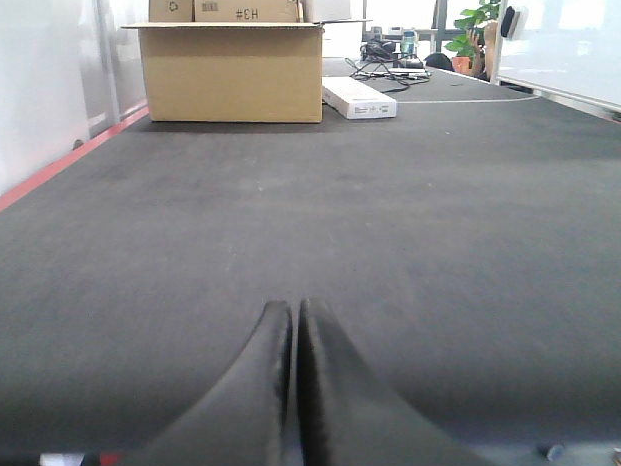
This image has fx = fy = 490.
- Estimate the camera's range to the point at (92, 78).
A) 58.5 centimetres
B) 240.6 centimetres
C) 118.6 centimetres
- C)
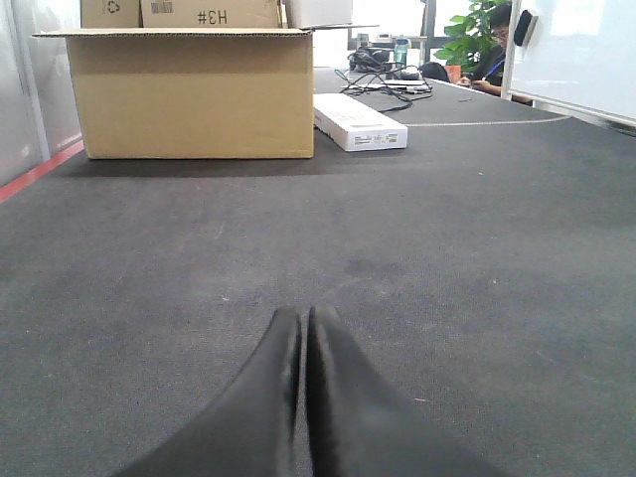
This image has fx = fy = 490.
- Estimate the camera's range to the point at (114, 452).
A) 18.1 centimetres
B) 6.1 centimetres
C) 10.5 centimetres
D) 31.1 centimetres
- D)
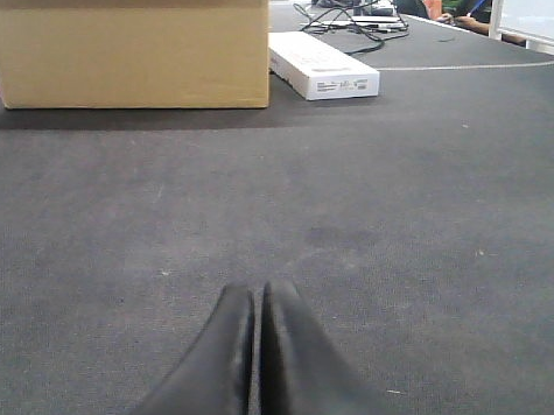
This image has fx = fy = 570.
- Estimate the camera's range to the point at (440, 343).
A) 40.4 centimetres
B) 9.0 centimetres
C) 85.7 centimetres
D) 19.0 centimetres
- A)
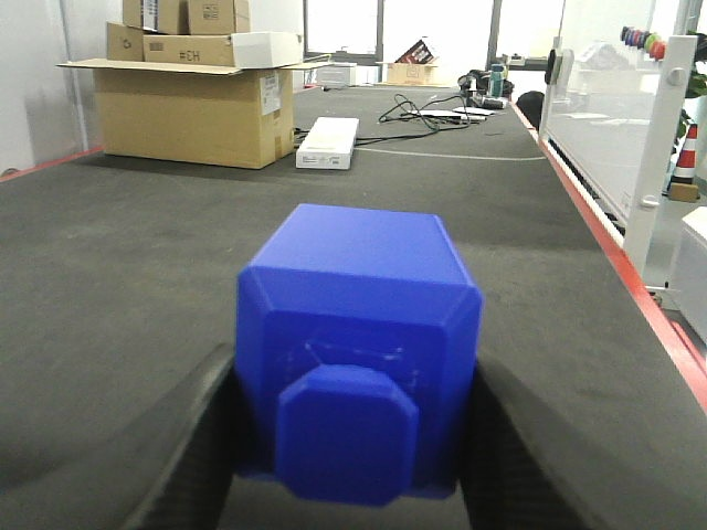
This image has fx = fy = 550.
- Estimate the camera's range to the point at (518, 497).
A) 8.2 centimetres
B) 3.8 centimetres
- A)
